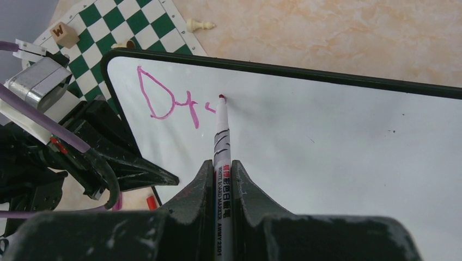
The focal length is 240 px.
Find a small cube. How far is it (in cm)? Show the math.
Location: (64, 33)
Endpoints: (55, 42), (73, 29)
Size in pixels = sqrt((73 - 55)^2 + (42 - 29)^2) = 22 px
True size: about 4.0 cm
Distance = focal length * true size / size in pixels = 240 * 4.0 / 22 = 43.6 cm
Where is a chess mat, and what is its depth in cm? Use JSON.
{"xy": [136, 22], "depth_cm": 43.9}
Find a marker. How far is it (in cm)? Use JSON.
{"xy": [222, 130], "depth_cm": 14.8}
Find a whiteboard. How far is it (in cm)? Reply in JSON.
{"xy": [327, 141], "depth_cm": 18.3}
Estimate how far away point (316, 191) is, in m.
0.237
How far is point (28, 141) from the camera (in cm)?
25.3
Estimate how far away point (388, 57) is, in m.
0.356
